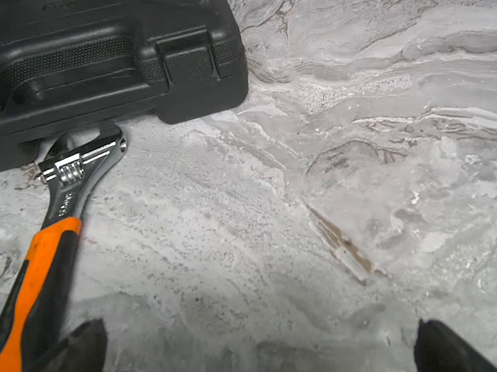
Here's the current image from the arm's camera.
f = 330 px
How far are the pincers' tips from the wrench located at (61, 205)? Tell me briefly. Around 16.0 cm to the wrench located at (61, 205).
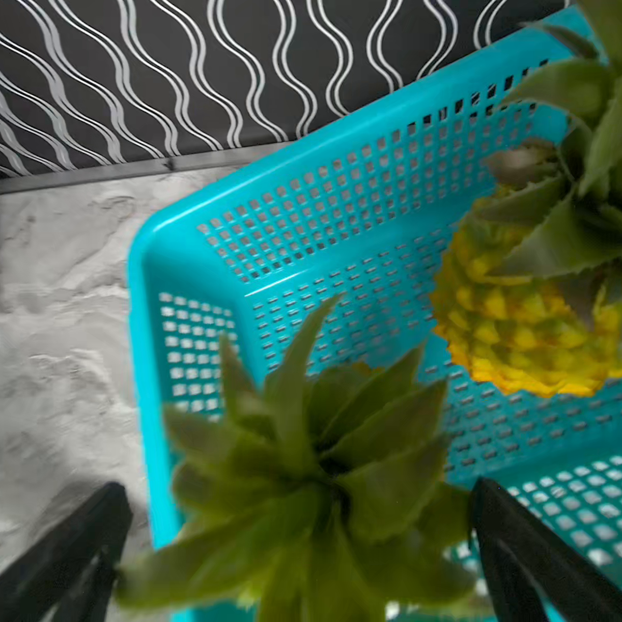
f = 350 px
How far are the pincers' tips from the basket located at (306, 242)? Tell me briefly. Around 22.5 cm to the basket located at (306, 242).
